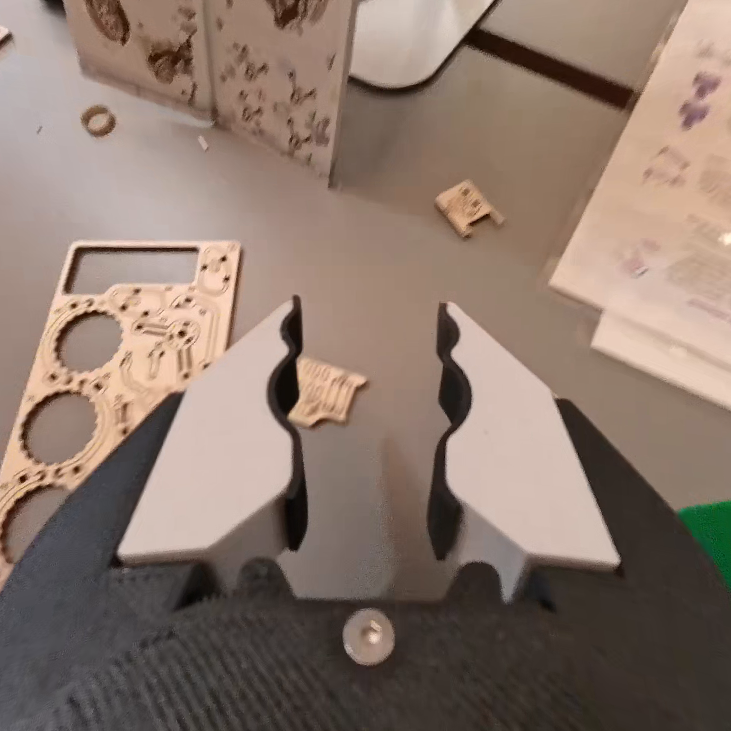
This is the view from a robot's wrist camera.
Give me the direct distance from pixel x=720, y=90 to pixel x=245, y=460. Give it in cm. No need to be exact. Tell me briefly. The distance is about 34 centimetres.
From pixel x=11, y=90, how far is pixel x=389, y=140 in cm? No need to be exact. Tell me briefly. My estimate is 25 centimetres.
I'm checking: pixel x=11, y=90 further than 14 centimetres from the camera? yes
